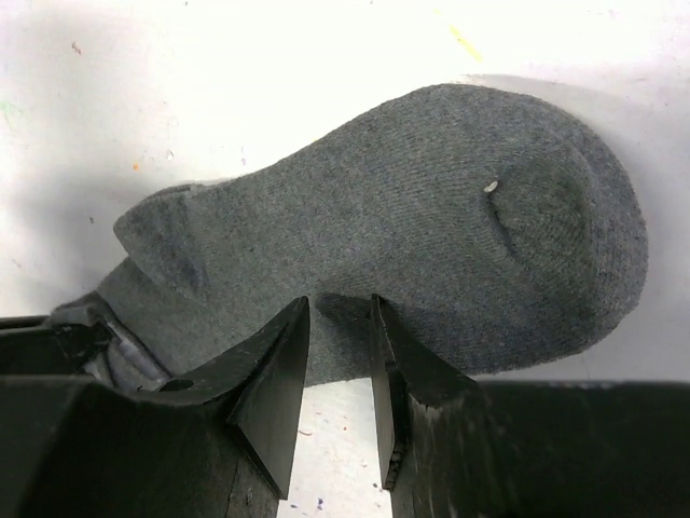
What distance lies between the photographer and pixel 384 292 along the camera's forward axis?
14.3 centimetres

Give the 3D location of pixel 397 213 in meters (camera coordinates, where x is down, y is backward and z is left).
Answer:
(-0.014, -0.132, -0.013)

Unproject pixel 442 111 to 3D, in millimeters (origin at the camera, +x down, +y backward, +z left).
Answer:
(-41, -120, -25)

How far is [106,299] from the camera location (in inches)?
8.07

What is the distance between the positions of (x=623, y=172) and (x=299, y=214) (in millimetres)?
97

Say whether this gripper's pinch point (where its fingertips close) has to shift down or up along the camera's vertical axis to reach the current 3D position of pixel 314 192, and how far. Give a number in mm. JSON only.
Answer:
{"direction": "up", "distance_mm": 40}

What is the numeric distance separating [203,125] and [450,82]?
95mm

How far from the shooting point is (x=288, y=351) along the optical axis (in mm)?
103

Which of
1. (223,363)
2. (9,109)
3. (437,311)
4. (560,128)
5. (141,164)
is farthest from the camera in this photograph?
(9,109)

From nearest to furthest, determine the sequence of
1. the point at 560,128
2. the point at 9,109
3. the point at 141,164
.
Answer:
the point at 560,128 → the point at 141,164 → the point at 9,109

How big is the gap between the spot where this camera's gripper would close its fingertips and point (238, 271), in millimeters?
45

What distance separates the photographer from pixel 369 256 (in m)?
0.140

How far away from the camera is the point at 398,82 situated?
5.13 inches

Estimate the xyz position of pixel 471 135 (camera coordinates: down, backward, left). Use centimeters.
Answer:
(-3.4, -11.7, -3.3)

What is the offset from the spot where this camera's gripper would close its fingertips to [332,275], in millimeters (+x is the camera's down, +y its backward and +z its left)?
(-12, 1, 2)

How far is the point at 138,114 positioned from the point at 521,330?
0.555ft

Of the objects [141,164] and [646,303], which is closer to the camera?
[646,303]

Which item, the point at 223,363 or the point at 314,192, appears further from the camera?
the point at 314,192

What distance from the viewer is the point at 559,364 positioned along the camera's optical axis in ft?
0.434

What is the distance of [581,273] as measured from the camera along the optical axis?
11.4cm

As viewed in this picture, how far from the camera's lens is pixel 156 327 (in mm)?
196

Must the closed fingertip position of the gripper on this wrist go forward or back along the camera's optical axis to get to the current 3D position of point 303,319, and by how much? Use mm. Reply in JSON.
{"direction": "back", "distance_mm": 19}

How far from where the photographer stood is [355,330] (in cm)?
15.3

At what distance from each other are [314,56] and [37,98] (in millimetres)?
148

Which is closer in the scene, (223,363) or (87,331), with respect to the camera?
(223,363)

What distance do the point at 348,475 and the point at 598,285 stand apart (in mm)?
127

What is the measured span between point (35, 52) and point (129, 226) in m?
0.094
